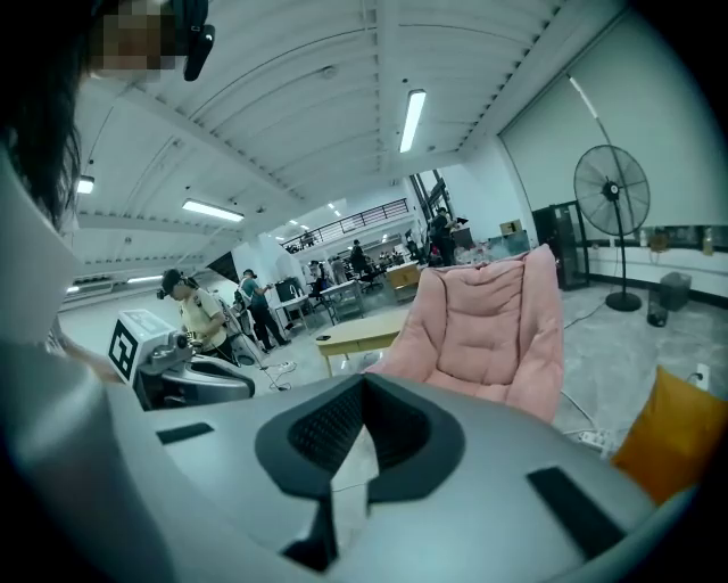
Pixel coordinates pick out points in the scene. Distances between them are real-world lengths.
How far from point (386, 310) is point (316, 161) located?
3031 millimetres

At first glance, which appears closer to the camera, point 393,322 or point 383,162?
point 393,322

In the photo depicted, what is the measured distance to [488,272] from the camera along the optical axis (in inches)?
25.73

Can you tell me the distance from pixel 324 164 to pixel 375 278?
324.0cm

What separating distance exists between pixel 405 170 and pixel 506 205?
2.189 metres

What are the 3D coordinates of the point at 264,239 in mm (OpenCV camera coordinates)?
(-2754, -1384, 4280)

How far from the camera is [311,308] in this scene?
424.4 centimetres

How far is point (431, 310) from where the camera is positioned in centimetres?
80.1

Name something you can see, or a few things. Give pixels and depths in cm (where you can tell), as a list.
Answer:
- pillow (677, 434)
- chair (490, 326): 62.4 cm

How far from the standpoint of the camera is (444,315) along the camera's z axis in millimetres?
792

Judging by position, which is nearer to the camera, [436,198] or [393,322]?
[393,322]

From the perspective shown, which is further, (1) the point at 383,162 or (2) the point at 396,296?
(2) the point at 396,296

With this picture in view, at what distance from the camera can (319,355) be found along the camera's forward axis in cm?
234.8

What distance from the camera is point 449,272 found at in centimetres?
82.7

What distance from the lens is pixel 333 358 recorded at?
210.7 cm

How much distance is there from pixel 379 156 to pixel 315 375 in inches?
146.05

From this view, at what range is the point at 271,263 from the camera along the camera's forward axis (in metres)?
4.487

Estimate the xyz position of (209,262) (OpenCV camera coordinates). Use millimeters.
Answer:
(-4567, -802, 4053)
